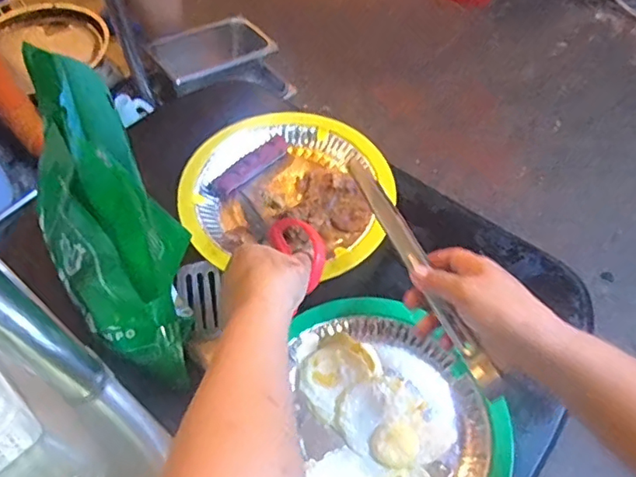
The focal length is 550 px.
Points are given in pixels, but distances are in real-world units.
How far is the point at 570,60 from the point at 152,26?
1.295m

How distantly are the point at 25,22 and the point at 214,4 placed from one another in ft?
2.349

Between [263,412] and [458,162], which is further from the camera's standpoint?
[458,162]

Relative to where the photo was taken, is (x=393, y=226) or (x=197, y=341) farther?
(x=197, y=341)

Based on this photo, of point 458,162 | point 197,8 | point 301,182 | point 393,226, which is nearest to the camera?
point 393,226

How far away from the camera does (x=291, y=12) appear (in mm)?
2011

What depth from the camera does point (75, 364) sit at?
0.445m

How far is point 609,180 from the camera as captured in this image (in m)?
1.536

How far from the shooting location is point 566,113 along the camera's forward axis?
1.667 meters

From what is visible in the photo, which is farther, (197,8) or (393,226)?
(197,8)

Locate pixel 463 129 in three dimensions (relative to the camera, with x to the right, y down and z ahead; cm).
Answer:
(41.5, -31.3, 157.7)

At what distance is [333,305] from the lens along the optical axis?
0.587 m

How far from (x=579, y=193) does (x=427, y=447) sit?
3.907 ft

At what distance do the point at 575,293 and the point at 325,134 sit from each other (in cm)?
35.8

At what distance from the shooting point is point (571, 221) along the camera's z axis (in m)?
1.465

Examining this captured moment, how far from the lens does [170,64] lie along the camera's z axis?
1.424m

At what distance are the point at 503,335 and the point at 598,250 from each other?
114.5 centimetres

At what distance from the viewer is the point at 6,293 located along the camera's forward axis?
13.94 inches

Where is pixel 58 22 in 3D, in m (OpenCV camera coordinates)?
(-0.763, -0.635, 1.619)

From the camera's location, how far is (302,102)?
1671 mm

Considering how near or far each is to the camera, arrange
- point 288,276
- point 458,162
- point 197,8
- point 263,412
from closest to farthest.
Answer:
point 263,412 < point 288,276 < point 458,162 < point 197,8

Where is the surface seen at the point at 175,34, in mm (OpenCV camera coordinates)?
(-375, -536, 1446)

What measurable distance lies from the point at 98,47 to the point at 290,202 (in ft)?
3.890
